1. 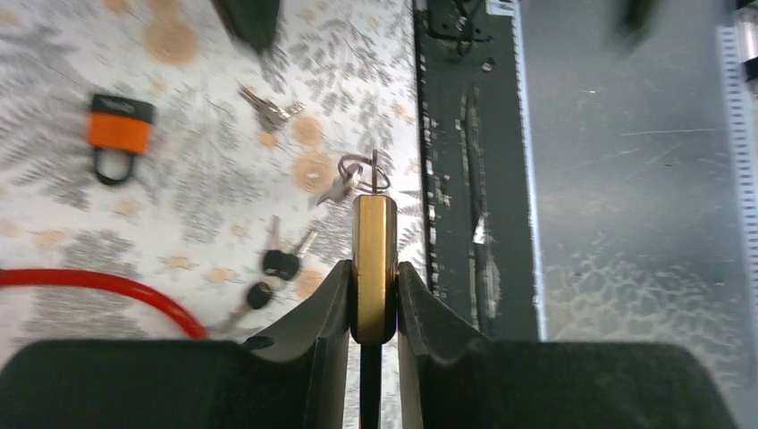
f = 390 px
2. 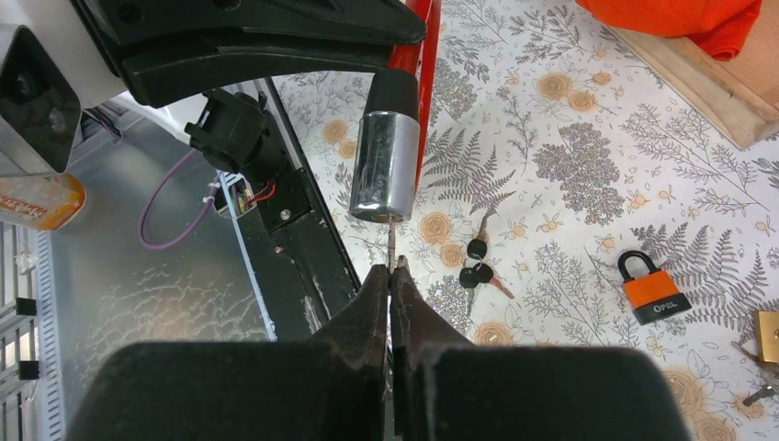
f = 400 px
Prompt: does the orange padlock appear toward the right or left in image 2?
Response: Right

